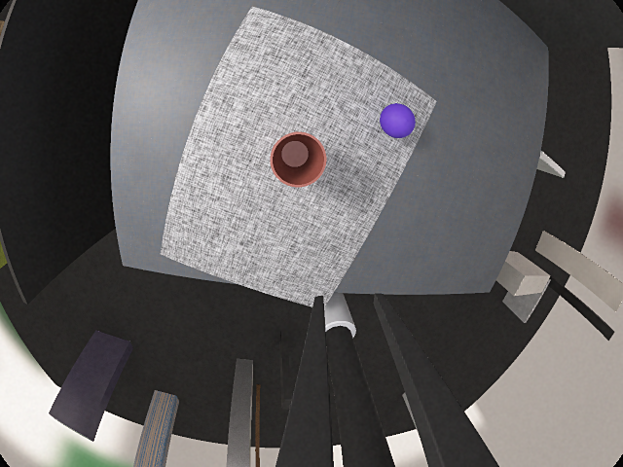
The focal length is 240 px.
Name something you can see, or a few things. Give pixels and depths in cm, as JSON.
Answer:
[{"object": "cup", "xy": [298, 160], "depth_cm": 35.9}, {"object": "ball", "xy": [397, 121], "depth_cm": 30.1}]

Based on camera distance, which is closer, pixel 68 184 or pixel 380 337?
pixel 68 184

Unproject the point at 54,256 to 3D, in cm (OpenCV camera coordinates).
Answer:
(-55.6, 5.0, 29.6)

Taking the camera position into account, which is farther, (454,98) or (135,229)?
(135,229)

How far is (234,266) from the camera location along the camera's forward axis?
42.6cm

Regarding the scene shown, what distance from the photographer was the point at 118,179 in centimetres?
32.9

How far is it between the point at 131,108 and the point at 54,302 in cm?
263.4

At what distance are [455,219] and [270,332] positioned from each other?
4.891 feet

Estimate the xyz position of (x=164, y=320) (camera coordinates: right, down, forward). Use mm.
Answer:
(-1097, 652, 1463)

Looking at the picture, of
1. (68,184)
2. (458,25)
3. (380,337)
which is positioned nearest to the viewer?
(458,25)

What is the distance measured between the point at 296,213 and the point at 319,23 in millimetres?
326

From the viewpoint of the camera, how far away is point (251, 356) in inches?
66.45

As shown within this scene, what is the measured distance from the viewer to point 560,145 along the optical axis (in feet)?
4.063

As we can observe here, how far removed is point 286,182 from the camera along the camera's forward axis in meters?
0.283

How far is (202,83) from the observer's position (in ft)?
0.961

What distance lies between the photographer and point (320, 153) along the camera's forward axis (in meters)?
0.285

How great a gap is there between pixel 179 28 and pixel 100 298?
6.653ft

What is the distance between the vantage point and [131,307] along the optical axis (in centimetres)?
139.2
